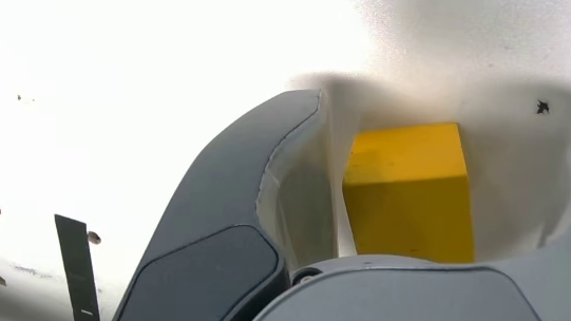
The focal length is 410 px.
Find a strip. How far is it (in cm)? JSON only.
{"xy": [78, 283], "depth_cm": 25.7}
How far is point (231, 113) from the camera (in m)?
0.179
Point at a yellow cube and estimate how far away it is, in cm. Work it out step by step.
Pixel: (412, 194)
Edges: (345, 200), (469, 191)
Span in pixels = sqrt((469 - 345)^2 + (200 - 191)^2) = 124 px
Real span ≈ 3.9 cm
Distance from the camera = focal length * real span / span in pixels = 410 * 3.9 / 124 = 12.9 cm
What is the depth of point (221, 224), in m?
0.078
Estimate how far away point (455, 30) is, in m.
0.145
